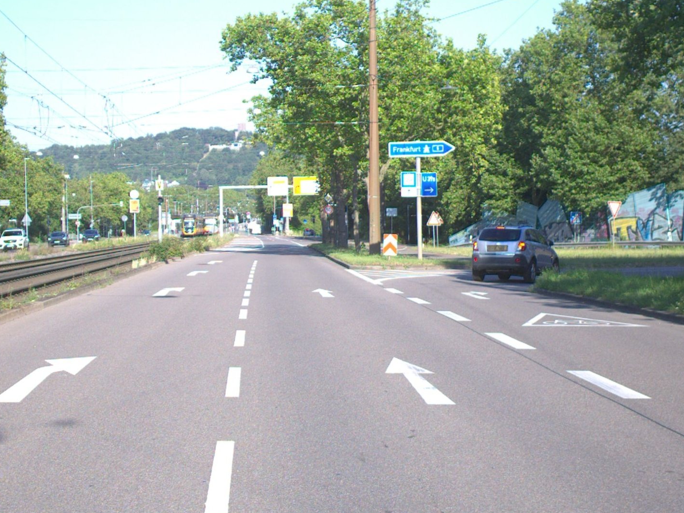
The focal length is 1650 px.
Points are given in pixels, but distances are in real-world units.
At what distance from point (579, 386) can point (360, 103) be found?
6312 cm

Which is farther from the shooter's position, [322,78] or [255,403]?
[322,78]

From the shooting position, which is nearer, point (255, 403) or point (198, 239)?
point (255, 403)

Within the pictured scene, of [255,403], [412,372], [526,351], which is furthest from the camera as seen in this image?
[526,351]

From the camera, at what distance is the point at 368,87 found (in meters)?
75.0

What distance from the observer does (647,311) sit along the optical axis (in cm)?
2966

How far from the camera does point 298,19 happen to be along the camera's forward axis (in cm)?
7615

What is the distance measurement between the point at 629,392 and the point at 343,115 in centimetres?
6339

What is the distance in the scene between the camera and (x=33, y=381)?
1580cm

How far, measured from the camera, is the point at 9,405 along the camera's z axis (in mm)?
13773

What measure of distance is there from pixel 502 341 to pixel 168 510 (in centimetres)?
1331

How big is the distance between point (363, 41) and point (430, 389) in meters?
61.9

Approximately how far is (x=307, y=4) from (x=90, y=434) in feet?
221

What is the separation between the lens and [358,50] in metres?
74.8

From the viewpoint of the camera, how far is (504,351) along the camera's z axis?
1998 centimetres

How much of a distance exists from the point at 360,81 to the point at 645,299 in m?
46.3

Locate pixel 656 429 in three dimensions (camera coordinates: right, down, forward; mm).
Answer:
(2411, 1318, 12667)

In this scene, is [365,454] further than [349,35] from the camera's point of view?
No

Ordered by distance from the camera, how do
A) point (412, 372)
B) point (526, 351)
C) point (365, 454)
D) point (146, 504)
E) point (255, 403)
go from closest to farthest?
point (146, 504) → point (365, 454) → point (255, 403) → point (412, 372) → point (526, 351)

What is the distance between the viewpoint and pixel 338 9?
78.1 m

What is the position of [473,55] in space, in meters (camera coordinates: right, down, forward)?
(5.91, -8.95, 73.92)

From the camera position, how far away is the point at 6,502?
9.03 m

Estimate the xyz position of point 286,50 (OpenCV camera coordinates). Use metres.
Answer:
(-2.61, -9.65, 77.47)
